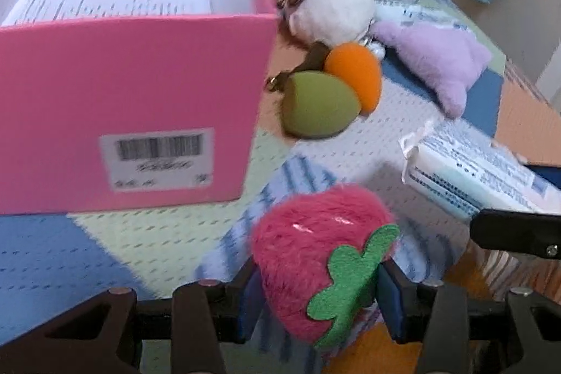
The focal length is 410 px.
from the camera's view, the round white plush seen at (x=338, y=11) is, relative to the white barcode label, on the right.
toward the round white plush seen at (x=338, y=11), the camera-relative depth direction for the white barcode label: farther
For the fluffy pink strawberry plush seen at (x=319, y=247) to get to the white barcode label, it must be dragged across the image to the left.
Taking the white barcode label as reference, the green felt leaf appears on the right side in the photo.
Relative to the round white plush seen at (x=338, y=11), the orange egg-shaped plush seen at (x=350, y=63) is, in the camera's directions, 0.7 cm right, 4.8 cm down and 2.2 cm back.
Toward the green felt leaf, the round white plush seen at (x=338, y=11) must move in the image in this vertical direction: down.
versus the orange egg-shaped plush seen at (x=350, y=63), the fluffy pink strawberry plush seen at (x=319, y=247) in camera depth: closer
